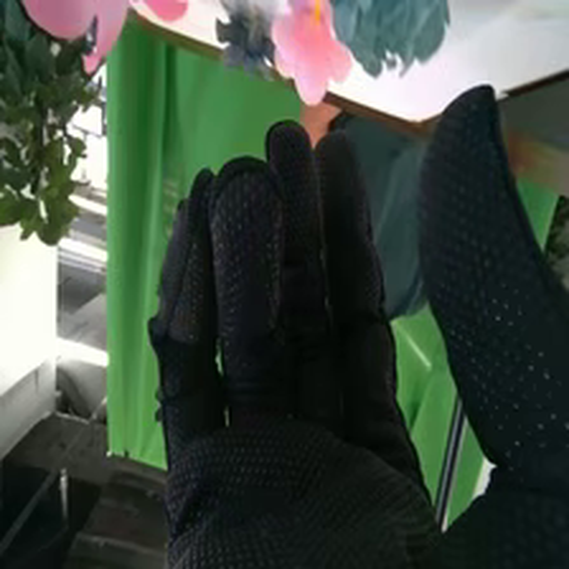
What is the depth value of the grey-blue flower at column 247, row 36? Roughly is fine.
0.2m

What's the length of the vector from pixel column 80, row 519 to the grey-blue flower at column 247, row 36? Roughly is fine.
2.8m

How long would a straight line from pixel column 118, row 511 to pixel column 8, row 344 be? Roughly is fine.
1.2m

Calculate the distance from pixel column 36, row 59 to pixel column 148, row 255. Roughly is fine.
1.4m

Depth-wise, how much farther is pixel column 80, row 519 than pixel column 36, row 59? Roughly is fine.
0.3m

